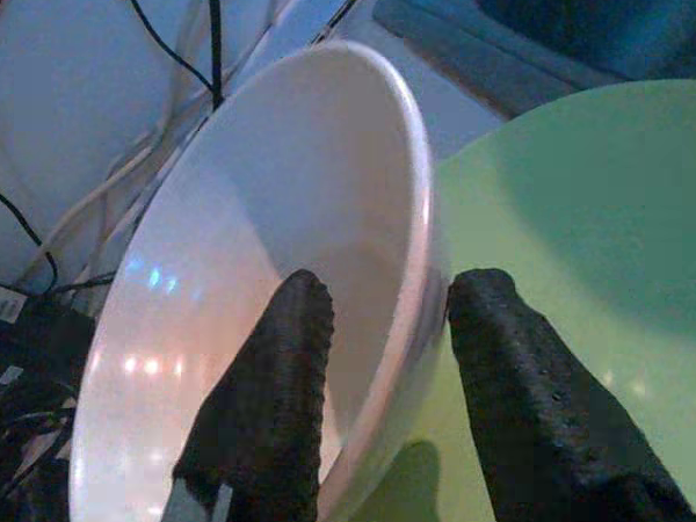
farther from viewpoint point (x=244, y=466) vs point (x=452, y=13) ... Point (x=452, y=13)
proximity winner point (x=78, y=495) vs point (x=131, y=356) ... Point (x=78, y=495)
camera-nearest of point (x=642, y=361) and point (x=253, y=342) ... Point (x=253, y=342)
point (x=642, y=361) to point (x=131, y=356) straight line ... 17.9 cm
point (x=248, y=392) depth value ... 6.6 cm
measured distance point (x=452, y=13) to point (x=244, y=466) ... 28.0 cm
